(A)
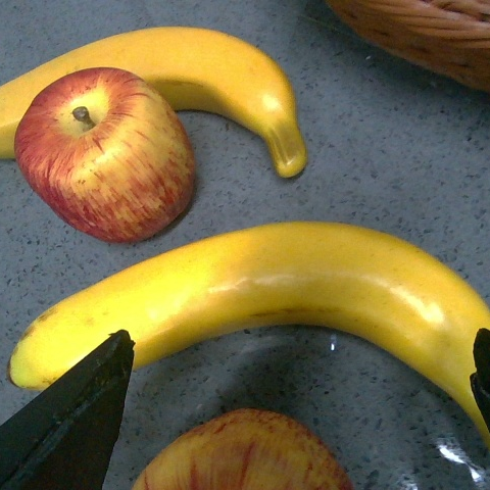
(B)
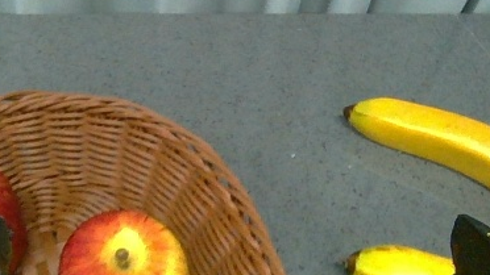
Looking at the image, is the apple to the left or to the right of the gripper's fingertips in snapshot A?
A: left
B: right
A: left
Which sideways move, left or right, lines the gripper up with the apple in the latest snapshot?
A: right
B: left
B: left
